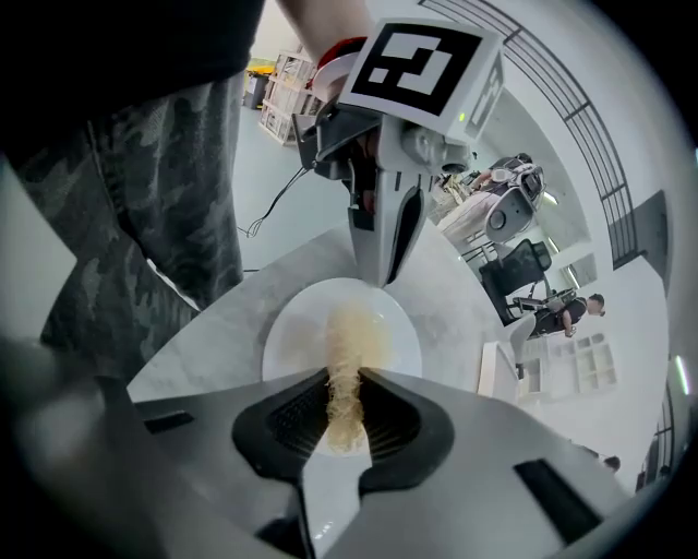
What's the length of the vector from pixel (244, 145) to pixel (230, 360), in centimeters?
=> They're about 215.8cm apart.
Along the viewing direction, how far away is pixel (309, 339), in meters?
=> Maybe 0.129m.
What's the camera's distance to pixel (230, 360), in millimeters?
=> That's 98mm.
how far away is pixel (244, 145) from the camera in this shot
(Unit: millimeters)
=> Approximately 1276mm.
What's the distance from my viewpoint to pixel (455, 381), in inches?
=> It's roughly 7.8in from the lens.
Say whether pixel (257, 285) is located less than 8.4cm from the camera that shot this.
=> No
